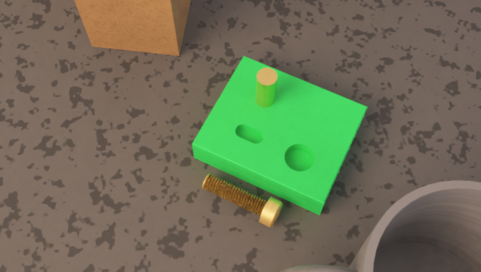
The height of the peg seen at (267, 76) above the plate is 0.8 inches.
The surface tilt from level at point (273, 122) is 0 deg.
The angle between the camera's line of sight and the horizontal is 64 deg.
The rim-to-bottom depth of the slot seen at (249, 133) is 0.2 inches.
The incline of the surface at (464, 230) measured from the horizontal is 89 deg.
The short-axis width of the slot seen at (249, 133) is 0.3 inches.
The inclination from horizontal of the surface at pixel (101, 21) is 90 deg.
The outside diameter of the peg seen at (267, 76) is 0.4 inches.
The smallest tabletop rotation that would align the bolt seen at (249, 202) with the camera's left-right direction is 27 deg.
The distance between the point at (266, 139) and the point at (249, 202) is 1.2 inches.
